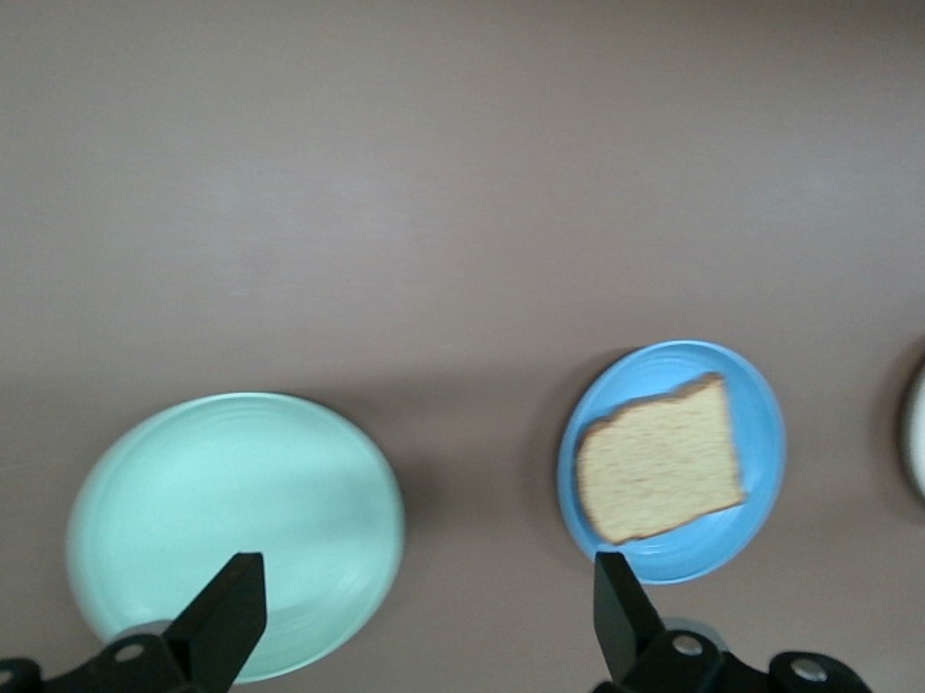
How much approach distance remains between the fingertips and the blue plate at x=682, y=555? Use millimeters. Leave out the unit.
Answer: 292
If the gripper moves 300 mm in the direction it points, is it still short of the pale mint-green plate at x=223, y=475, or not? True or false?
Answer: False
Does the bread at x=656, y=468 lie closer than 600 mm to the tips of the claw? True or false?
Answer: True
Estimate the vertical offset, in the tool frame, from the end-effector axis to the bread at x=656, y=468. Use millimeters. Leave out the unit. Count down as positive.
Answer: 56
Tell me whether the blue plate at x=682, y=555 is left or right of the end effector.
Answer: right
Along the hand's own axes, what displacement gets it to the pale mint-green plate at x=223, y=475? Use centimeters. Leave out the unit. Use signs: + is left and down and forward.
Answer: 15.5, 4.0, 21.0
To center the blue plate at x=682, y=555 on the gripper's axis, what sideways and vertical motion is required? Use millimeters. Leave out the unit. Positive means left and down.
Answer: -190, 134
